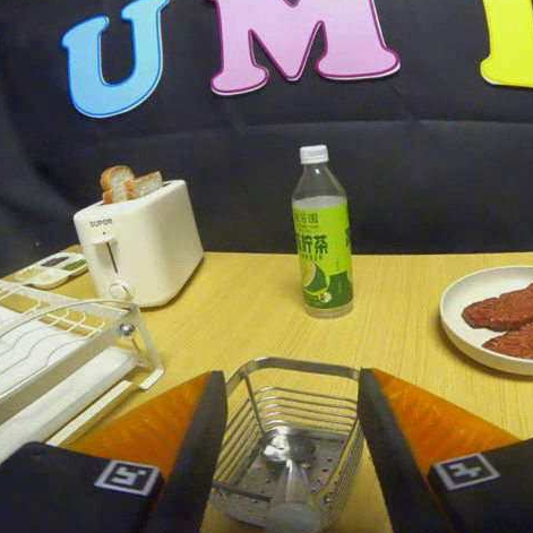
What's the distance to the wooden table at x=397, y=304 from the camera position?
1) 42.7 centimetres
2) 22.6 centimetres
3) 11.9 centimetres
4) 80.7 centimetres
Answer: 1
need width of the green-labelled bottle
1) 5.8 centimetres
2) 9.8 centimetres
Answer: 1
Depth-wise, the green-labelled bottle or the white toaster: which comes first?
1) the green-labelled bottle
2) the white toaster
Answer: 1
